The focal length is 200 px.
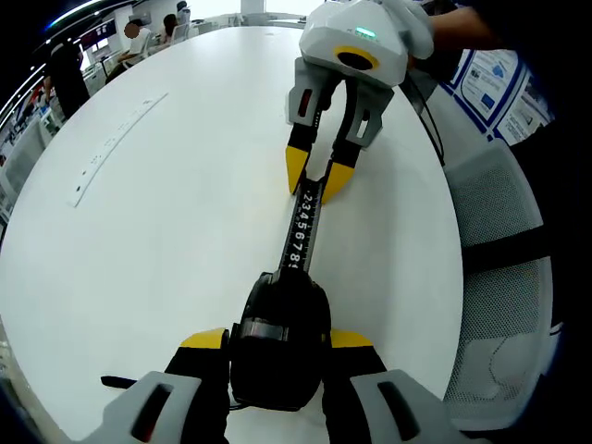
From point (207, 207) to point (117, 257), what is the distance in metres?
0.124

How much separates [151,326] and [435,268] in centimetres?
31.6

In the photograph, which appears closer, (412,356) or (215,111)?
(412,356)

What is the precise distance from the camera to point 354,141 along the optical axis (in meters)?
0.152

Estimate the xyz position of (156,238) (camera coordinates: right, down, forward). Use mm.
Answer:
(-131, 3, 172)

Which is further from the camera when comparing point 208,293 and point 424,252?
point 424,252

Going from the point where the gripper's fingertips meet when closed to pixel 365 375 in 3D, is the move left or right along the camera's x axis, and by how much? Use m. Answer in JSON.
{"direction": "right", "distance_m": 0.029}

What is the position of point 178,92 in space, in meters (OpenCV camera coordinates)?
(-0.223, -0.305, 0.290)

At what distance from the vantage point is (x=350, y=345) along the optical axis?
7.9 cm

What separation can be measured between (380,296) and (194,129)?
1.050 feet

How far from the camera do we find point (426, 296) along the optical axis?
0.170m

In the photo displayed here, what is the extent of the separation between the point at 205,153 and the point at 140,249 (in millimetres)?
140

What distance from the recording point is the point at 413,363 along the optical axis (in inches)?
5.53

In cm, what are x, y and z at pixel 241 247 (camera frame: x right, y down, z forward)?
(-3.8, 1.1, 17.6)

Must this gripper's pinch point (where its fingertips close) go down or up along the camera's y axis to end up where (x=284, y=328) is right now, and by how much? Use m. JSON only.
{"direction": "up", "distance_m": 0.018}

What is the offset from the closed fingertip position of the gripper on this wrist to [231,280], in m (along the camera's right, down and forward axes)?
(-0.049, -0.018, 0.049)

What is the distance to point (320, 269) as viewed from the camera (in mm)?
175

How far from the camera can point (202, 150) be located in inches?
8.67

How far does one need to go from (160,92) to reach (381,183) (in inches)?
19.59

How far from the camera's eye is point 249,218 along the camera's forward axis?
188mm

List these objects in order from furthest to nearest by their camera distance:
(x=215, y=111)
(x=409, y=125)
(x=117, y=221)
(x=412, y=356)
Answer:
(x=409, y=125) > (x=215, y=111) > (x=117, y=221) > (x=412, y=356)

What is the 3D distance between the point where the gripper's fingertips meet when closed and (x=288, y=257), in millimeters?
66

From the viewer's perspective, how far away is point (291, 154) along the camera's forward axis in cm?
16.8

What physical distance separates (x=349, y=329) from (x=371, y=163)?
208mm

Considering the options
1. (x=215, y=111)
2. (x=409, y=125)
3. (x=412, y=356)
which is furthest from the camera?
(x=409, y=125)

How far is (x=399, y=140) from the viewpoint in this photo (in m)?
0.269

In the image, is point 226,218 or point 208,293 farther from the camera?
point 226,218
